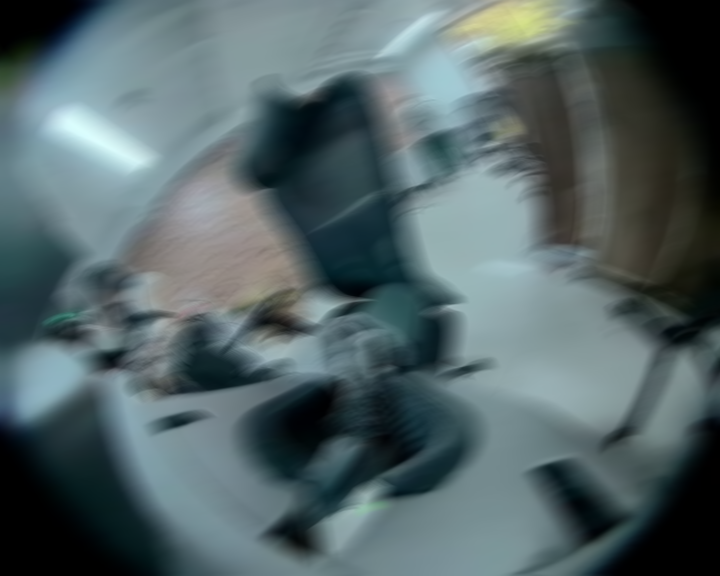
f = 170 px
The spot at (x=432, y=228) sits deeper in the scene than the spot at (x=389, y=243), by 135.3 cm.
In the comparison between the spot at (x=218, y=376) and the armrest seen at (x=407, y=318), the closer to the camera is the armrest seen at (x=407, y=318).
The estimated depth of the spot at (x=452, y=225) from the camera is 154.5 cm.
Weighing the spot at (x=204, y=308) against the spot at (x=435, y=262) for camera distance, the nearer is the spot at (x=435, y=262).
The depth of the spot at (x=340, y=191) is 34.9 cm.
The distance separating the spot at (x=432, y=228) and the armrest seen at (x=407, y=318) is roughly 185.6 cm.
